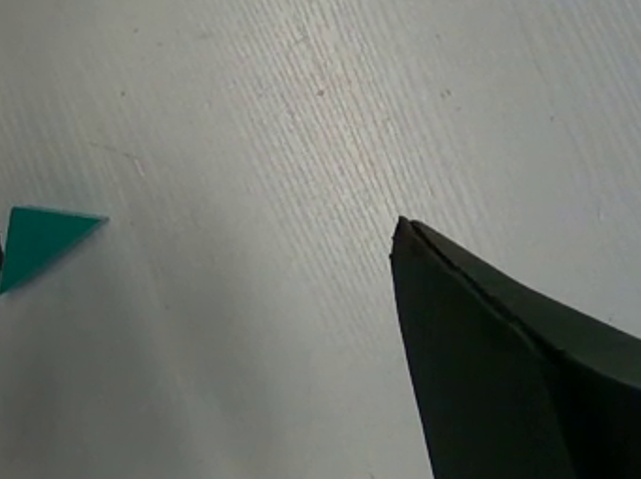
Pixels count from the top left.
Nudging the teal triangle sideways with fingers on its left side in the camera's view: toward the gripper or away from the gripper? toward the gripper
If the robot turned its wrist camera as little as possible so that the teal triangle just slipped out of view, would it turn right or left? right
